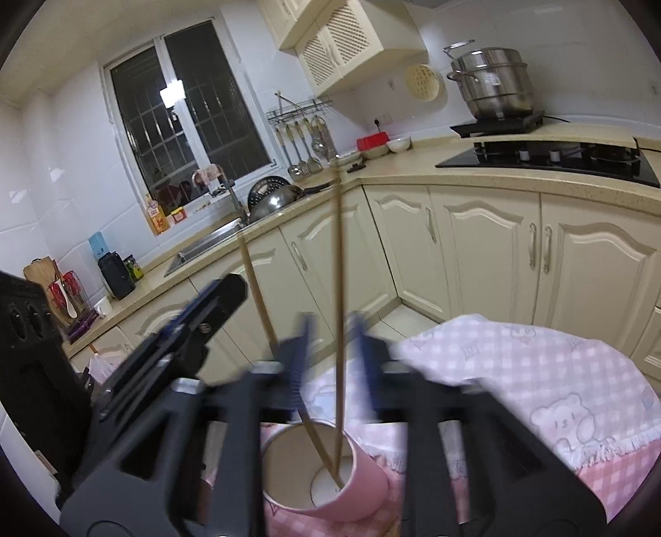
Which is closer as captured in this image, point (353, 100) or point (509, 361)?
point (509, 361)

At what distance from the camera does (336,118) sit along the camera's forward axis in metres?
1.593

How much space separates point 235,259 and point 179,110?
1.129 m

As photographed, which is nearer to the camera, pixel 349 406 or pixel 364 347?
pixel 364 347

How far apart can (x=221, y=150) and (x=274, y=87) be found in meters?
0.539

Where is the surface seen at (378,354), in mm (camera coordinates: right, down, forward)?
(17, 36, 87)

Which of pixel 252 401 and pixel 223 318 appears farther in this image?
pixel 223 318

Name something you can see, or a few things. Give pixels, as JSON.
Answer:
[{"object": "pink cup", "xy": [327, 481]}]

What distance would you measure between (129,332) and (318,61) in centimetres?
176.4

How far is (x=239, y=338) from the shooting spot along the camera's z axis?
104.2cm

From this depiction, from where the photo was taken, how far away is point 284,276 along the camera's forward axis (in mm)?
1077

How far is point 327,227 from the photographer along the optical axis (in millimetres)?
1122

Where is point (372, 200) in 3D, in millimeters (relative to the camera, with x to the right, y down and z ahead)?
(180, -245, 1147)

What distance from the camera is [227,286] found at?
0.425 ft

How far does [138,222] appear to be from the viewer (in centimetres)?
117.8

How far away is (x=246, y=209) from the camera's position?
1421mm

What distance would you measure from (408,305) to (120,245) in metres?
1.755

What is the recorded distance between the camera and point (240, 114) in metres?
1.401
